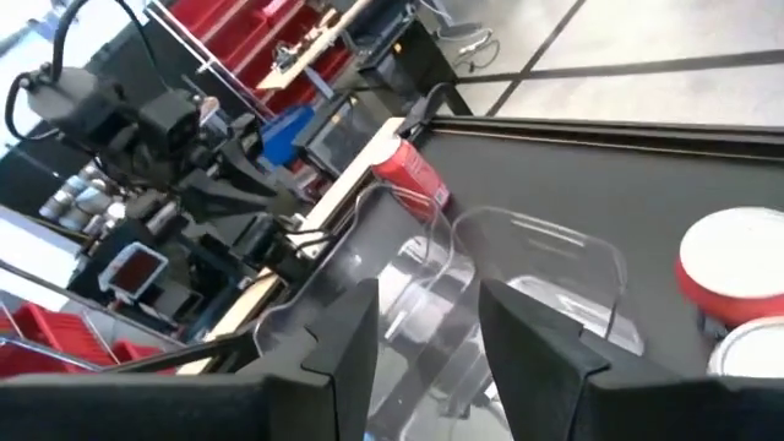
- Is the silver-blue can located at x=749, y=353 found on the right side of the jaws from the camera's view?
= Yes
- How far to go forward till I'm level with the silver-blue can located at x=749, y=353, in centimeters?
= 5.5
- What is the up/down distance the TCP must travel in the tool frame to align with the silver-blue can located at x=749, y=353, in centimeters? Use signs: + is up.
= -6.5
